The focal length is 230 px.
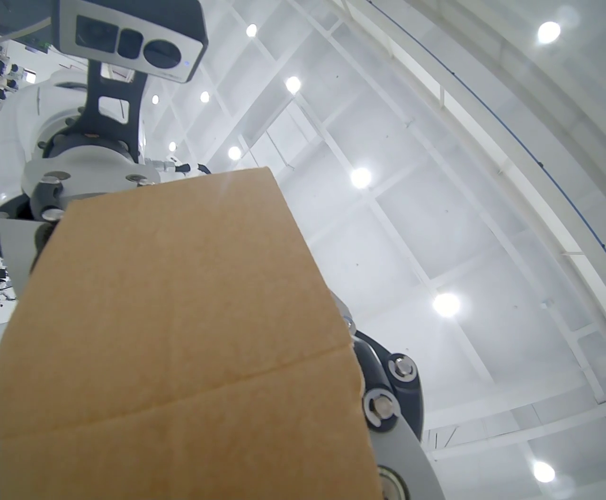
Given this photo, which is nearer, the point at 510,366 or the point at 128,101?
the point at 128,101

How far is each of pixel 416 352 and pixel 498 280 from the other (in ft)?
7.935

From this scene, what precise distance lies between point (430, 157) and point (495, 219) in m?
1.744

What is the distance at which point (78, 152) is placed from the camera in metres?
0.129

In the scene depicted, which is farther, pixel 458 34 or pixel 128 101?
pixel 458 34

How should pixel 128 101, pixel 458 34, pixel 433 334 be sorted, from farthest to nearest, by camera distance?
pixel 433 334 → pixel 458 34 → pixel 128 101

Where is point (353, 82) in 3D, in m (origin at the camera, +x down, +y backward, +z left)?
(-4.017, -5.083, -1.359)

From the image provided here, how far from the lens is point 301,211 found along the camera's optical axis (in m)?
6.272

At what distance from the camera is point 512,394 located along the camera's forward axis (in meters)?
4.168

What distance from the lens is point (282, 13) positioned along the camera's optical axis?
5.216m

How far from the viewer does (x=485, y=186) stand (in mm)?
4187

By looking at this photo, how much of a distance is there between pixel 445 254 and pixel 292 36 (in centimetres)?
632.1

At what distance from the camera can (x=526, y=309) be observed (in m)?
4.110

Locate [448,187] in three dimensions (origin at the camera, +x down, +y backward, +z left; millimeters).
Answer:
(-1392, -4495, -3116)

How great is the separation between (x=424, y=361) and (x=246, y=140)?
750.1 cm

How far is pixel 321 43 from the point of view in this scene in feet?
16.924

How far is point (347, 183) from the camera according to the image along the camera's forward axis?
221.39 inches

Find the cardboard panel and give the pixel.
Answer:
(170, 331)
